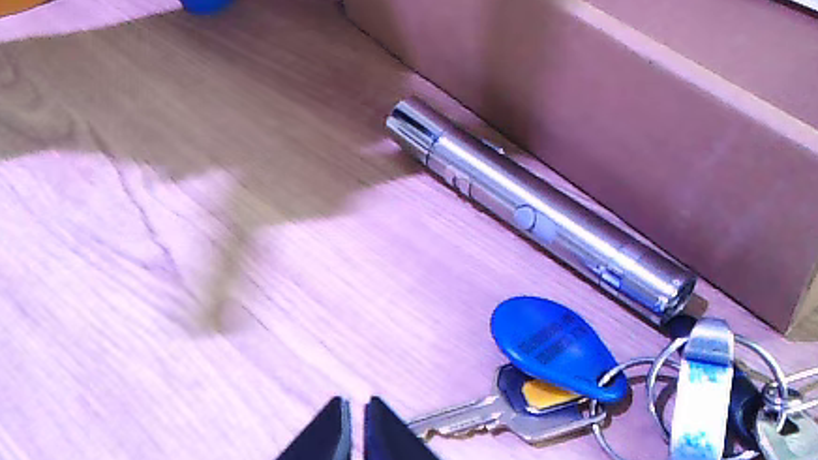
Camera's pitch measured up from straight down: 39 degrees
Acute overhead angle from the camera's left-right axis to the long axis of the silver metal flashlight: 46 degrees
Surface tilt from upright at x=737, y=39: 90 degrees
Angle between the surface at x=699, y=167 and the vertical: 1 degree
